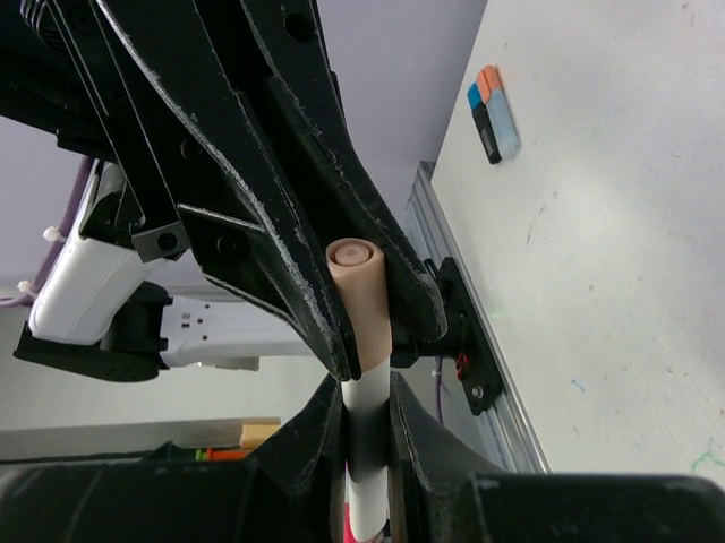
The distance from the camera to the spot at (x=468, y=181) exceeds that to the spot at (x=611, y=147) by 23.5 centimeters.
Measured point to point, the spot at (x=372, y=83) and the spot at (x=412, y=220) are 23.5 centimeters apart.
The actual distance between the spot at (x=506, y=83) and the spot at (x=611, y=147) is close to 18.6 centimeters.
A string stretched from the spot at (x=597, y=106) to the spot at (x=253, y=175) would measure 33.6 centimeters.
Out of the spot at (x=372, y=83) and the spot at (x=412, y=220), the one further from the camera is the spot at (x=412, y=220).
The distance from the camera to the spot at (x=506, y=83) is 46.9 centimeters.
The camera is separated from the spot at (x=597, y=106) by 33.7 centimeters.
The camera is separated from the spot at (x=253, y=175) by 8.8 centimeters.
